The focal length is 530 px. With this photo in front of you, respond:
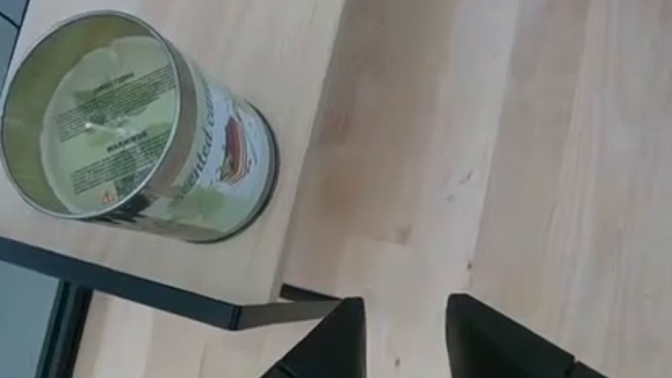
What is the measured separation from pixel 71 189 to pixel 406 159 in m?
0.244

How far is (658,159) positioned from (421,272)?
0.581 feet

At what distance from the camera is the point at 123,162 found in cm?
20.9

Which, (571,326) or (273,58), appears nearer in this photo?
(273,58)

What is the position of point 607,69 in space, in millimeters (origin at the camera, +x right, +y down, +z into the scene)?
(191, -84, 370)

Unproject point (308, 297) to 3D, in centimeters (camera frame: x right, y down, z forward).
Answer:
(-2.1, 8.1, 39.4)

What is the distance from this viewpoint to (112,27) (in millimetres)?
201

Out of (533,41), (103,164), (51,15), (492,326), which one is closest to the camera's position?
(492,326)

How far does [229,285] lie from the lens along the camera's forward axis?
0.845 feet

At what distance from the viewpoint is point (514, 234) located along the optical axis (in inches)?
14.38

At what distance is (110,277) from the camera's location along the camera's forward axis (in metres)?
0.235

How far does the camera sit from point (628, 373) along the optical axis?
1.076 feet

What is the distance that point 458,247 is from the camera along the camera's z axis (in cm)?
37.4

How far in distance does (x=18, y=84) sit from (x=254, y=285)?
0.128 meters

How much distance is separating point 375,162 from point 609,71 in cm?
17.7

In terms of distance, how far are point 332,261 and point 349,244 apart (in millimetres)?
18

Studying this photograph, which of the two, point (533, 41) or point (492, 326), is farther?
point (533, 41)

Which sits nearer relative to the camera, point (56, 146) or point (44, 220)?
point (56, 146)

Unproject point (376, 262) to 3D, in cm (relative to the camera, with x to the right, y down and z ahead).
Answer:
(3.0, 5.5, 38.8)

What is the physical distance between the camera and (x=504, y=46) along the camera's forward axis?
0.394 metres

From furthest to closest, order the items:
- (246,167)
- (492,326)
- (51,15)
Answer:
(51,15)
(246,167)
(492,326)

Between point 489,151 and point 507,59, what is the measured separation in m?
0.070

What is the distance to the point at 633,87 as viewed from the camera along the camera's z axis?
1.189 feet
